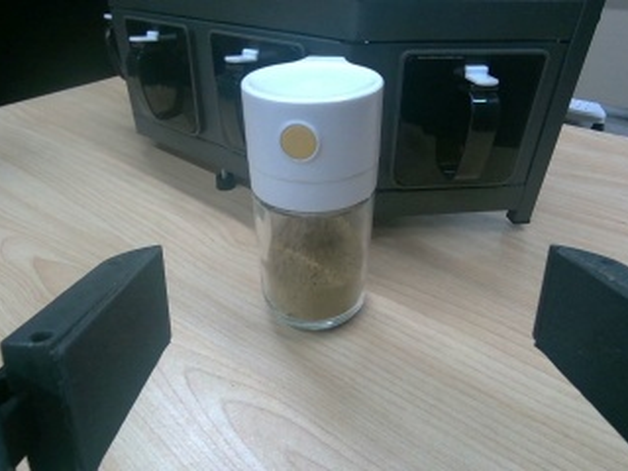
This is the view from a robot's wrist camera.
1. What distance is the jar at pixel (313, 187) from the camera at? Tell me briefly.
Looks like 156 millimetres.
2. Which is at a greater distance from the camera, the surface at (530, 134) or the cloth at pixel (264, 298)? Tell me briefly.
I can't spot any cloth.
